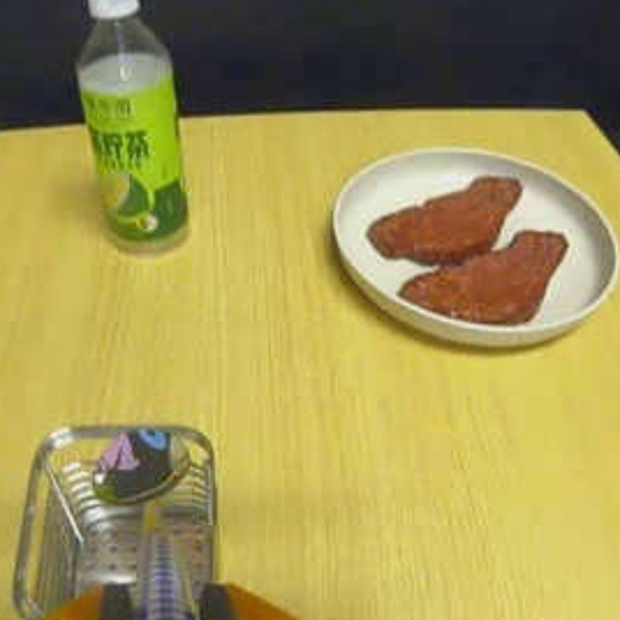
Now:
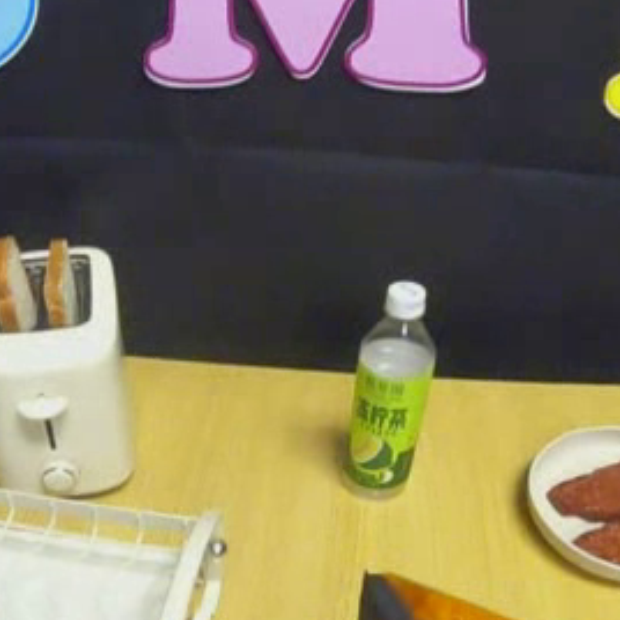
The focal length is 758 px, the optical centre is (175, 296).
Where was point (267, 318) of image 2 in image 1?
[35, 77]
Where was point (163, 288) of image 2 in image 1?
out of view
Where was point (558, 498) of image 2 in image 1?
[379, 237]
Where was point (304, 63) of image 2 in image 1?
out of view
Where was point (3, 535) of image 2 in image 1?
out of view
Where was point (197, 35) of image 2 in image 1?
out of view
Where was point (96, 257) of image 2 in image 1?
out of view
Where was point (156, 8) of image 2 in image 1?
out of view
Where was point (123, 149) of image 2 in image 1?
out of view
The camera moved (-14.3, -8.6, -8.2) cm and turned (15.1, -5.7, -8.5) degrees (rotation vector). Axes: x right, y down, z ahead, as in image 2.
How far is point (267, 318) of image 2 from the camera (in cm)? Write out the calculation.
Same point in image 1: (35, 77)
Lens distortion: too large to triangulate
Estimated depth ≈ 87.2 cm
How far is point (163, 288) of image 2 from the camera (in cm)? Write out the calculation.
Same point in image 1: out of view, so can't triangulate
Estimated depth ≈ 86.7 cm
